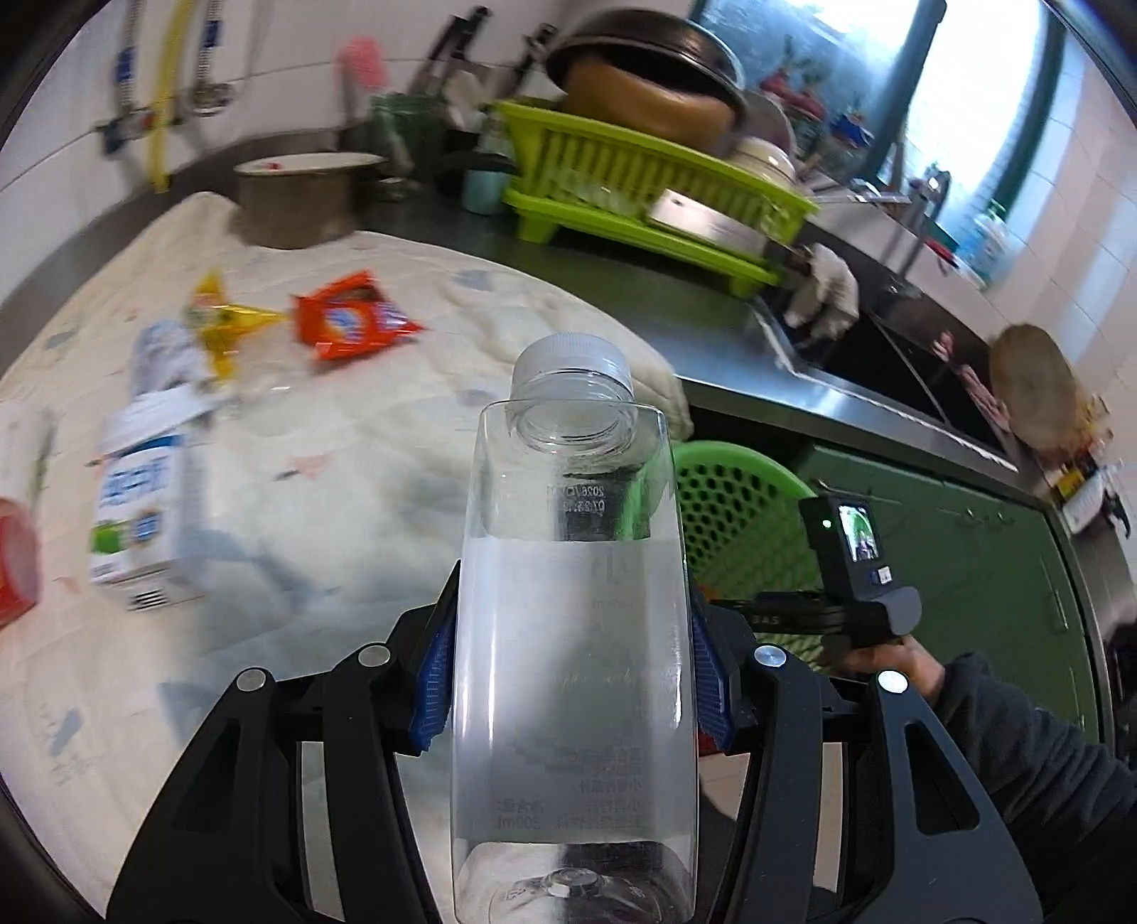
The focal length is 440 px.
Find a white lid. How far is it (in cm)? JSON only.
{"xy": [566, 351], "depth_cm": 12.7}
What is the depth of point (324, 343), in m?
0.256
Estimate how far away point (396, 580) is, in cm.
19.9
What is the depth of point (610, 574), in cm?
9.1
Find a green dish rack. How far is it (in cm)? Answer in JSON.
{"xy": [594, 178], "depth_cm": 43.9}
